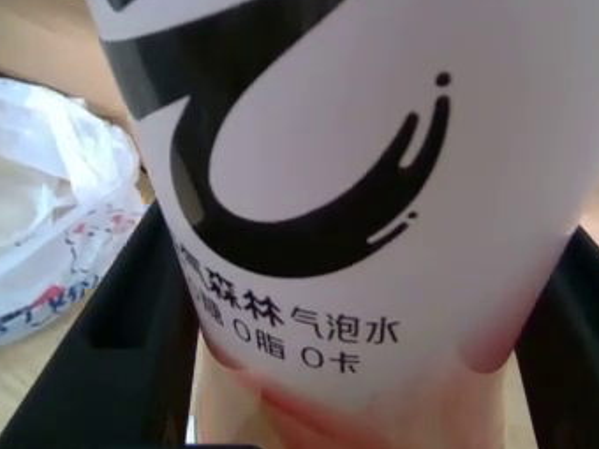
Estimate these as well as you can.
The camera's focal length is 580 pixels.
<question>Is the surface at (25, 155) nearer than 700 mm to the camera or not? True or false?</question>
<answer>true</answer>
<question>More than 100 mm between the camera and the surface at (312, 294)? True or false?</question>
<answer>false</answer>
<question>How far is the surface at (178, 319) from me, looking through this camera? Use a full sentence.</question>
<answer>The surface at (178, 319) appears at a camera distance of 88 mm.</answer>
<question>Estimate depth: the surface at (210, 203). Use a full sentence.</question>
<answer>In this image, the depth of the surface at (210, 203) is roughly 69 mm.</answer>
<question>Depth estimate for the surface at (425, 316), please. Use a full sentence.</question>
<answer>The surface at (425, 316) is at a depth of 74 mm.</answer>
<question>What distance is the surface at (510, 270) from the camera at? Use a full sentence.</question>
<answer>The camera is separated from the surface at (510, 270) by 73 mm.</answer>
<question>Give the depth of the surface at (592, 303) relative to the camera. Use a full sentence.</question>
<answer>The camera sees the surface at (592, 303) at a depth of 90 mm.</answer>
